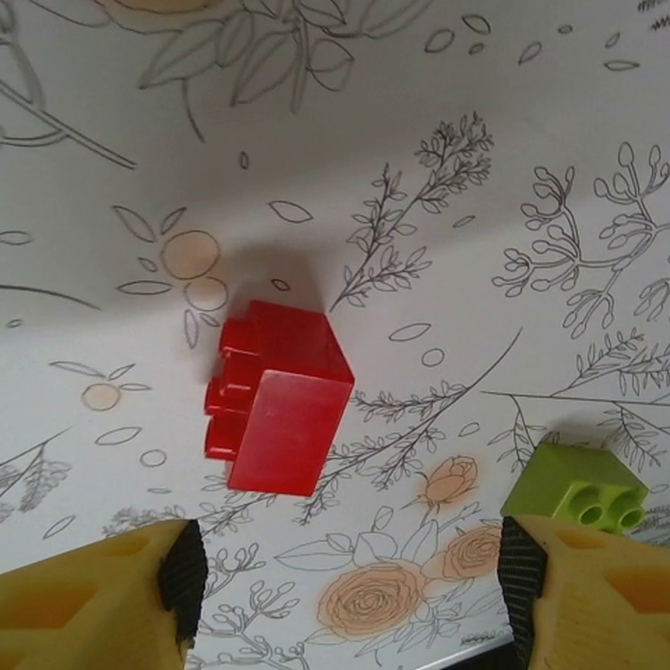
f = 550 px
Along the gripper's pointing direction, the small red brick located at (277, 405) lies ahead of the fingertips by 2.2 cm.
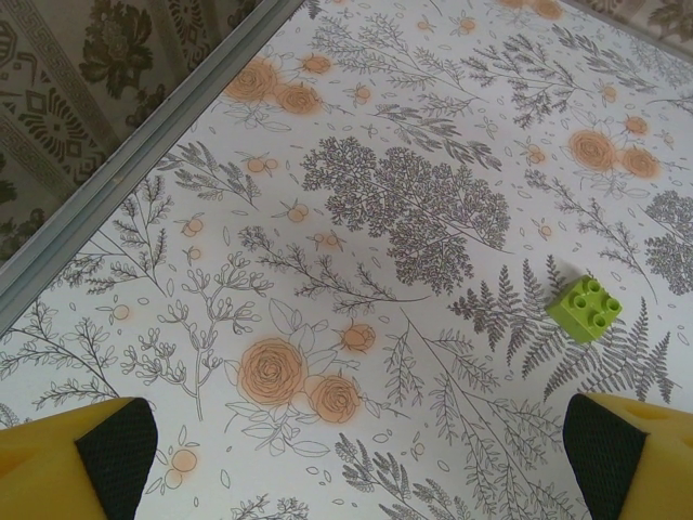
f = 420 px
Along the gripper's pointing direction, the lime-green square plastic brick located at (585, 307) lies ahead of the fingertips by 15.8 cm.
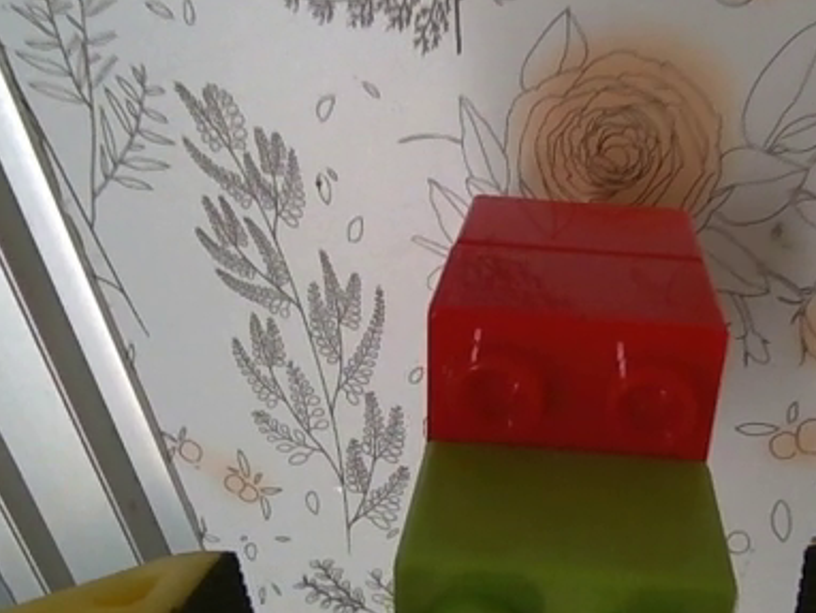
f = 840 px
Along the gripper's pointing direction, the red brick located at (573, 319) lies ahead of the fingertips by 1.0 cm.
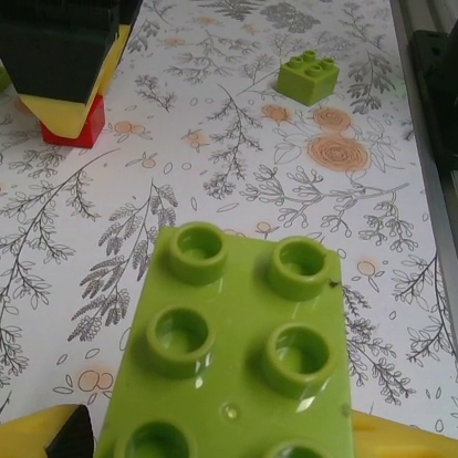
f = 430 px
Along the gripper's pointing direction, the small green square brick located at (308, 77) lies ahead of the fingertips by 25.8 cm.
